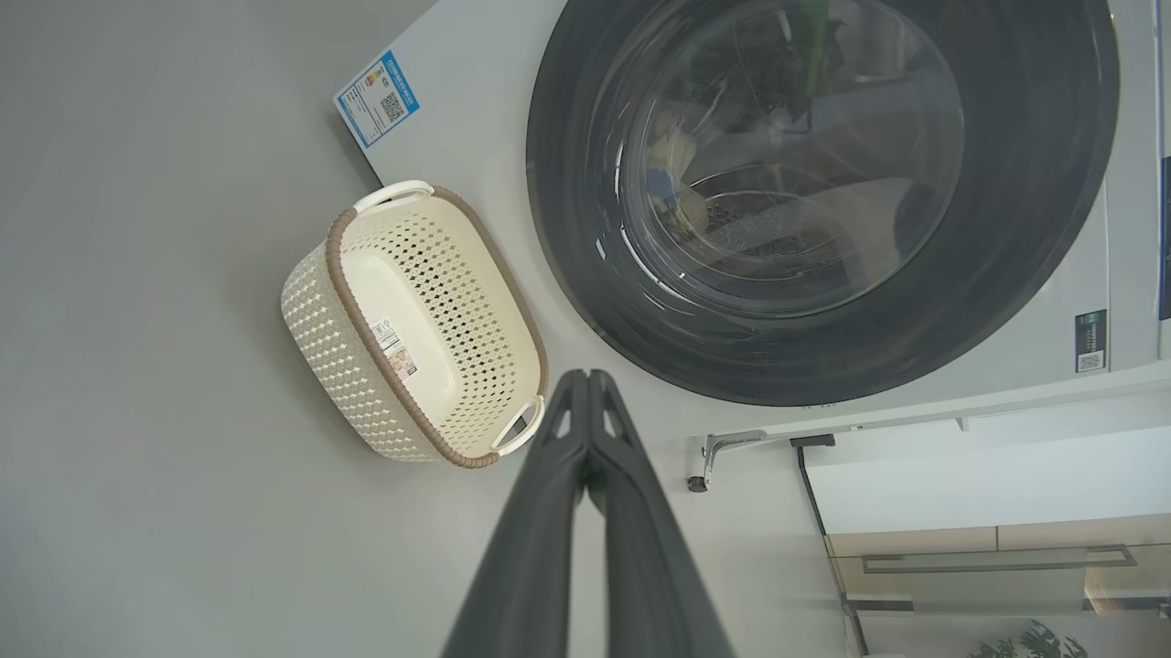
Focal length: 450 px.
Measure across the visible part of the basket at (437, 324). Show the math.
Real size ≈ 24.4 cm
Edge pixels: (328, 390), (512, 280)
Size in pixels = √((512 - 328)² + (390 - 280)²) = 214 px
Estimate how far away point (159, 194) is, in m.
0.39
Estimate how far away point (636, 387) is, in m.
0.60
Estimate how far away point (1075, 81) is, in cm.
29.9
